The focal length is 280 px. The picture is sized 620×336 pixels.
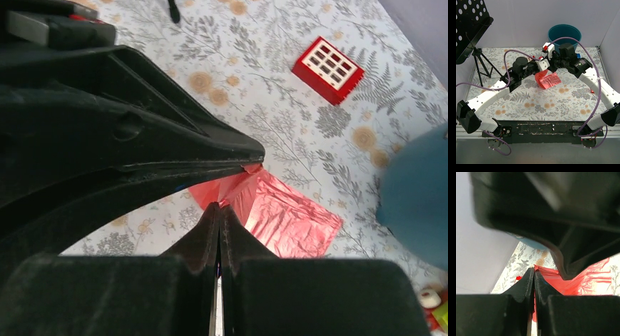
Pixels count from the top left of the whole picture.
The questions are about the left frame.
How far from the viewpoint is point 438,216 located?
1.004ft

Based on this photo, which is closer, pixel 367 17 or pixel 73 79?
pixel 73 79

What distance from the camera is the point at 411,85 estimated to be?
0.49 metres

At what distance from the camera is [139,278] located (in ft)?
0.11

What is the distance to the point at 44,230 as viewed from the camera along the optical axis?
0.07 metres

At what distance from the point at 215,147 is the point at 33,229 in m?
0.07

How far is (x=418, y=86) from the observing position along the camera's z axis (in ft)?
1.60

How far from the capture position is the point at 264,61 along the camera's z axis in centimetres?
48.5

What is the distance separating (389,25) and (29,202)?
623mm

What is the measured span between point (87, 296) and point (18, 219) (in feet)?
0.14

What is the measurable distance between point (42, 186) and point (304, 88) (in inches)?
18.71

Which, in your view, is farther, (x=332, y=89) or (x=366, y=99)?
(x=366, y=99)

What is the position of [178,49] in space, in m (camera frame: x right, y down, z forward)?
(-0.078, -0.204, 0.484)

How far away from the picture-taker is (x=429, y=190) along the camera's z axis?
31.6cm

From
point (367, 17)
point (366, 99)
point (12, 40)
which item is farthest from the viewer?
point (367, 17)

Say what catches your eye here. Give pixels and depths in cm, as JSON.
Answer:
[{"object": "white grid", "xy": [327, 60], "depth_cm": 45.2}, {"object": "bag", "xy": [291, 217], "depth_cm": 43.5}]

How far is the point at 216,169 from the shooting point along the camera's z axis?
0.12 metres

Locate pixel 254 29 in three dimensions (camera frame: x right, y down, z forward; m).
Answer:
(0.054, -0.246, 0.497)
